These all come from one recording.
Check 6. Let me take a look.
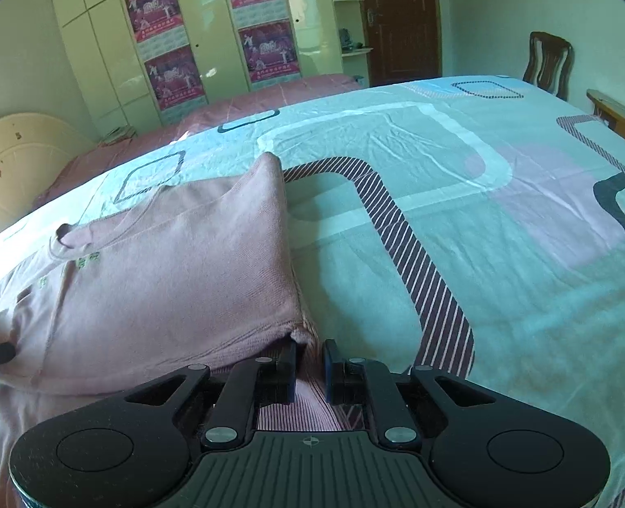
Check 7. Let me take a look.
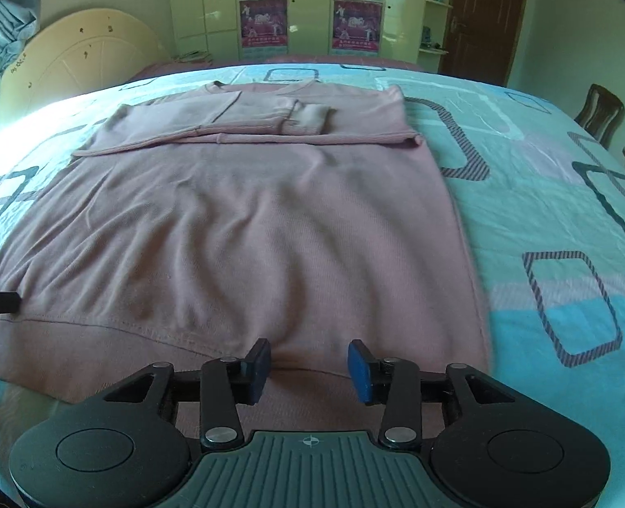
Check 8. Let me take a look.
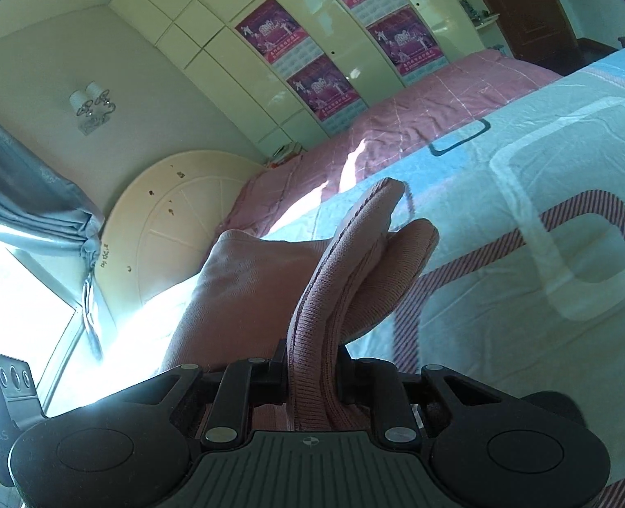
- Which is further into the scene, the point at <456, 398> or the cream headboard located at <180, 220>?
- The cream headboard located at <180, 220>, by depth.
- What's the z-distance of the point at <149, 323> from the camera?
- The camera is 78.7 cm from the point at <149, 323>.
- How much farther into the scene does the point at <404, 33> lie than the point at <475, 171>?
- Around 137.4 cm, I think.
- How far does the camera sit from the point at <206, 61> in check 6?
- It's 185.7 cm away.
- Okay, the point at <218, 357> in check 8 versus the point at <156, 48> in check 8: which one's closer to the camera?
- The point at <218, 357> in check 8 is nearer.
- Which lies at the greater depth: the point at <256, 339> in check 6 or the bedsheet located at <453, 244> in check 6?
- It would be the bedsheet located at <453, 244> in check 6.
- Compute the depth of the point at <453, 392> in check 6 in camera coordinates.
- Roughly 7.2 cm.
